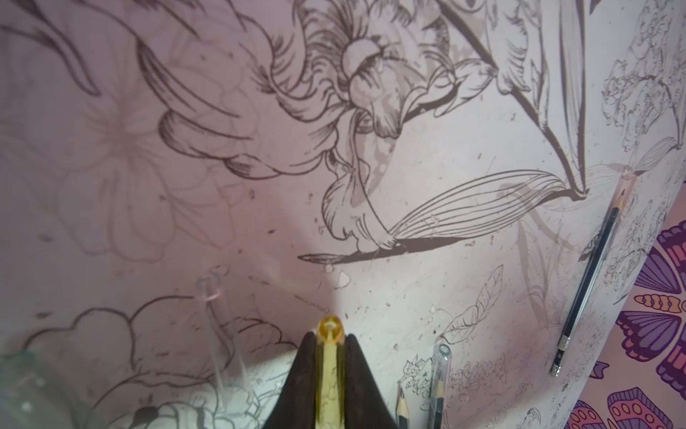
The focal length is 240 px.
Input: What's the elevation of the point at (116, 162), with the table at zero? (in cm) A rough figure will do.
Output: 0
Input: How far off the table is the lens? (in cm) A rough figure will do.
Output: 7
